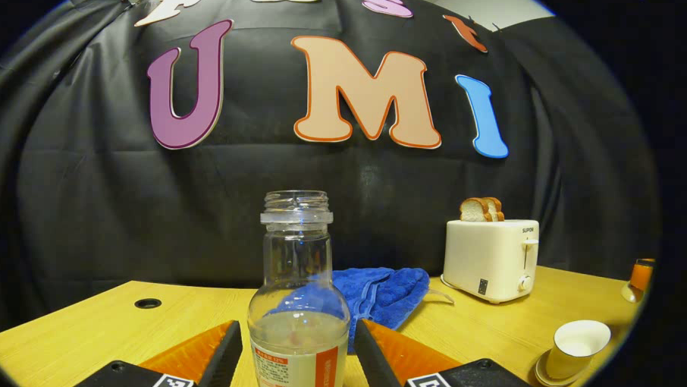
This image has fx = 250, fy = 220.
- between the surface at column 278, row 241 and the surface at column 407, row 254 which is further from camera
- The surface at column 407, row 254, it's more distant.
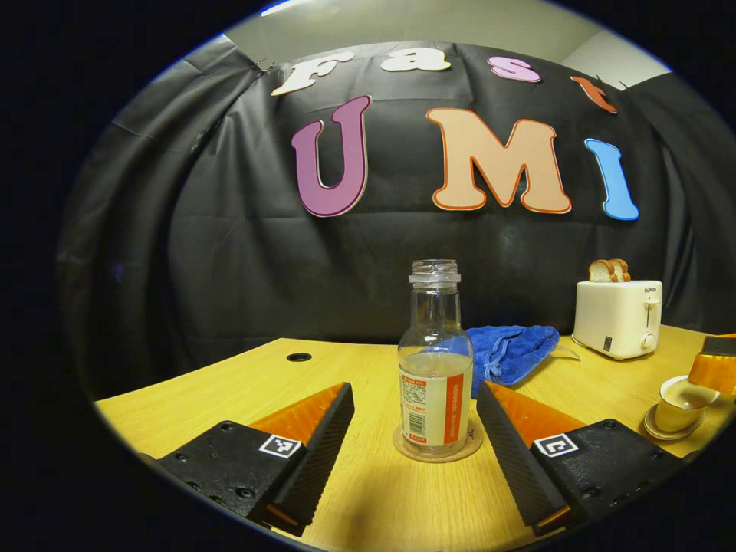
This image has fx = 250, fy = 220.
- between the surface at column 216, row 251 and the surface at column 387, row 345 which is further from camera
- The surface at column 216, row 251, it's more distant.
